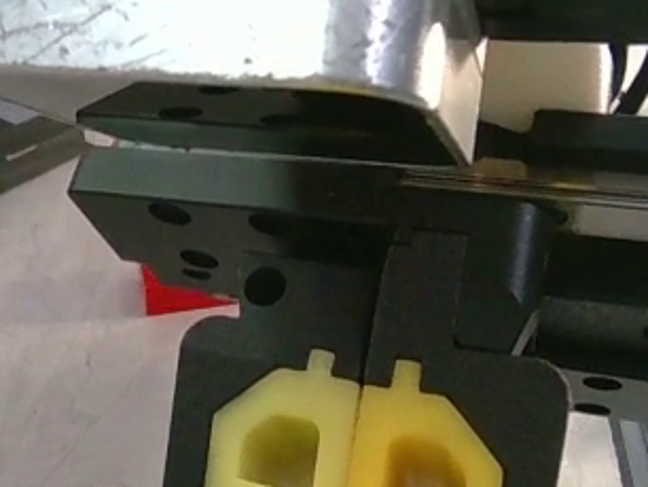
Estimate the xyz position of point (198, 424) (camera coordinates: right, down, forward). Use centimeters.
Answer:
(-1.8, 2.5, 11.4)

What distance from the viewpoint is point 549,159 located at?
0.383ft

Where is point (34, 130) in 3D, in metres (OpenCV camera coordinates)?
(-0.176, -0.069, 0.500)

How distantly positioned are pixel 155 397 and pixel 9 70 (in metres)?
0.32

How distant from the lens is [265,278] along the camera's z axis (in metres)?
0.12

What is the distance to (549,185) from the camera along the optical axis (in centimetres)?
11.6

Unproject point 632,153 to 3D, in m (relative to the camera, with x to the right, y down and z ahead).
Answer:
(0.040, -0.012, 0.113)

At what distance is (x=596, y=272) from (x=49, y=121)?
440 mm

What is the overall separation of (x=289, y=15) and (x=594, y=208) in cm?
6.9

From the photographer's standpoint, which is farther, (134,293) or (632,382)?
(134,293)

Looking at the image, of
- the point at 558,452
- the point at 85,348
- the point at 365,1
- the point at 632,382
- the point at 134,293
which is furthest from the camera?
the point at 134,293

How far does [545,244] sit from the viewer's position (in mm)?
113

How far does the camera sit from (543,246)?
0.369 feet

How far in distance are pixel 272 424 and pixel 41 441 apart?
26.8cm

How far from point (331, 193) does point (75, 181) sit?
1.54 inches

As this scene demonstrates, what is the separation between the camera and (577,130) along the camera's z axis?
0.377 feet

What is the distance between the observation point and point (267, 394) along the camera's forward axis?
111 mm

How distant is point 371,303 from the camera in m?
0.11

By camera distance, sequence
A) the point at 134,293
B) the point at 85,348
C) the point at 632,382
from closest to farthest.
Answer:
the point at 632,382 → the point at 85,348 → the point at 134,293

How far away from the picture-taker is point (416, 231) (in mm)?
112

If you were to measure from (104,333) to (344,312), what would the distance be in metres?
0.31

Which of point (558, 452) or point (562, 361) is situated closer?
point (558, 452)

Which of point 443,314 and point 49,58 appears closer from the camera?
point 49,58
